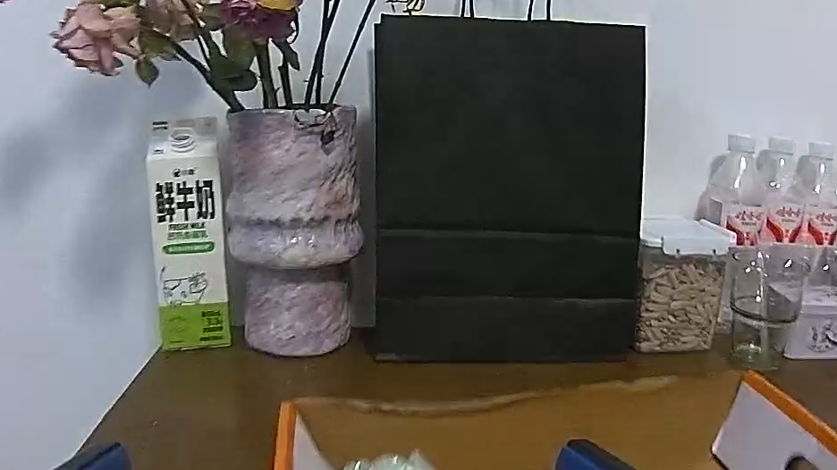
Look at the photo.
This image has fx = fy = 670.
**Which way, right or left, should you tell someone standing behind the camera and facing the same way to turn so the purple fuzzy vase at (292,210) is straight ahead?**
left

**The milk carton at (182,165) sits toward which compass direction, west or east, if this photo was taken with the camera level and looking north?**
west

